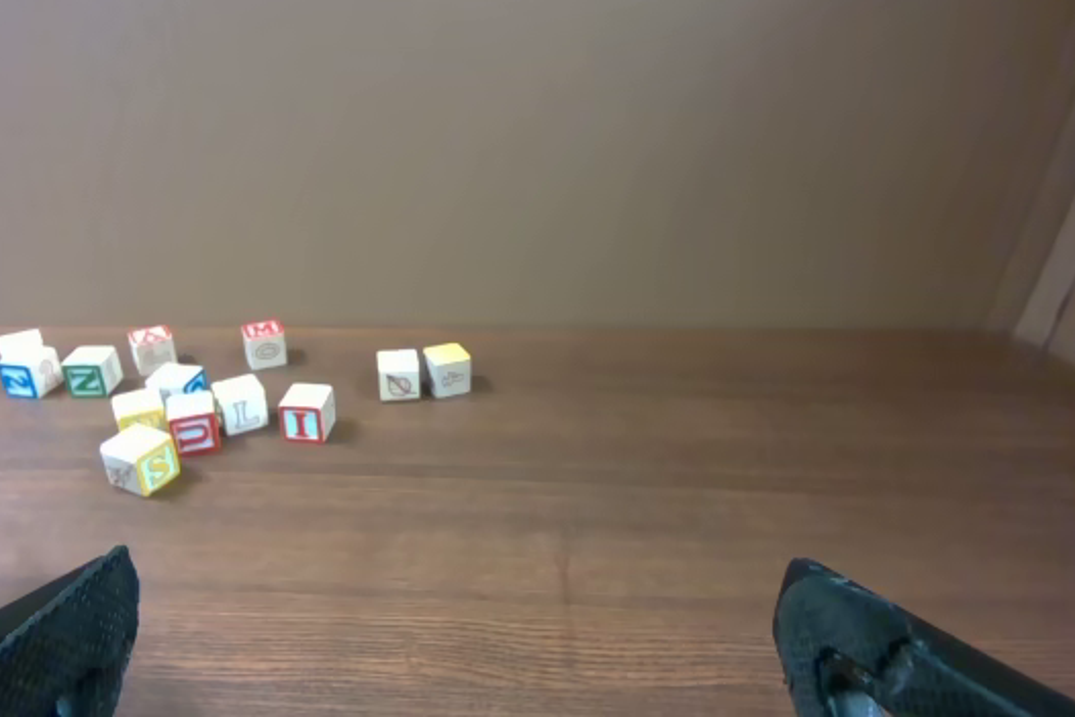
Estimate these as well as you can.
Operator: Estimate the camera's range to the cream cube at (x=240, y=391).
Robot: The cream cube at (x=240, y=391) is at a depth of 46.1 centimeters.
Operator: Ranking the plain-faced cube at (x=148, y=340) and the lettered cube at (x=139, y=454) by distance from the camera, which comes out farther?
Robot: Between the plain-faced cube at (x=148, y=340) and the lettered cube at (x=139, y=454), the object deeper in the scene is the plain-faced cube.
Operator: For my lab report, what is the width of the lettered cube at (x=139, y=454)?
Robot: Width-wise, the lettered cube at (x=139, y=454) comes in at 4.4 centimeters.
